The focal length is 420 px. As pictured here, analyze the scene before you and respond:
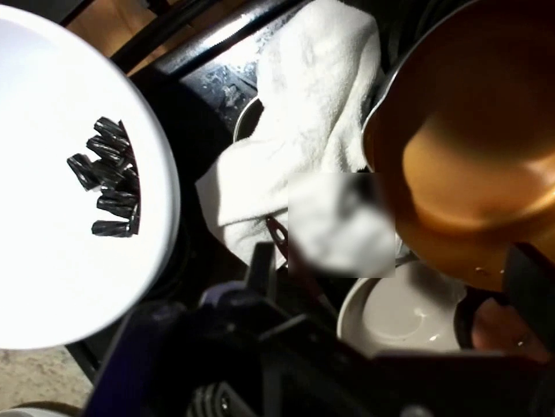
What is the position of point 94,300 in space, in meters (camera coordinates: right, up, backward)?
(-0.156, -0.079, -0.377)

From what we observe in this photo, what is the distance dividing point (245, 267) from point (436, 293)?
0.211 m

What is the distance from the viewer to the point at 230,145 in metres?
0.415

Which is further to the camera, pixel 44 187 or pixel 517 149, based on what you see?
pixel 44 187

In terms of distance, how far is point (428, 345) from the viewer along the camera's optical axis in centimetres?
46.2

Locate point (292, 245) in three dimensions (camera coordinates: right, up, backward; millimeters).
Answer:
(17, -39, -444)

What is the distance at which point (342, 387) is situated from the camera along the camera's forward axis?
0.252ft

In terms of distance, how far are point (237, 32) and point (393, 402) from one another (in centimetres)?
43.0

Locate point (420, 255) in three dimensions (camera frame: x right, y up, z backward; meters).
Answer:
(0.110, -0.037, -0.321)

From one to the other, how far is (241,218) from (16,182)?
24.0 centimetres

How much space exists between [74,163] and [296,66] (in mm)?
255

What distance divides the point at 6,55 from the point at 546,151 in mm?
483

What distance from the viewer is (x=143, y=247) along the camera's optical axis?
0.342 meters

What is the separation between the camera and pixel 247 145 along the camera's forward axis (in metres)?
0.404

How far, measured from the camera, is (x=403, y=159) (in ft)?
1.353

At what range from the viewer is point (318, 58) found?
0.391m

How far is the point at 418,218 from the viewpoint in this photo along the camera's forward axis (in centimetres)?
41.2

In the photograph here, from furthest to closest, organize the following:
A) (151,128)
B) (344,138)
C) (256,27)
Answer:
(256,27)
(344,138)
(151,128)

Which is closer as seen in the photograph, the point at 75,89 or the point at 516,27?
the point at 516,27

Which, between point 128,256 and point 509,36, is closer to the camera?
point 509,36

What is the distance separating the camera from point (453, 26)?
1.139 ft

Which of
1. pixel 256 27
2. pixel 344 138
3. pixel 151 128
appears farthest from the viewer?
pixel 256 27

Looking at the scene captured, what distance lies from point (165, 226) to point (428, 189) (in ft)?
0.831
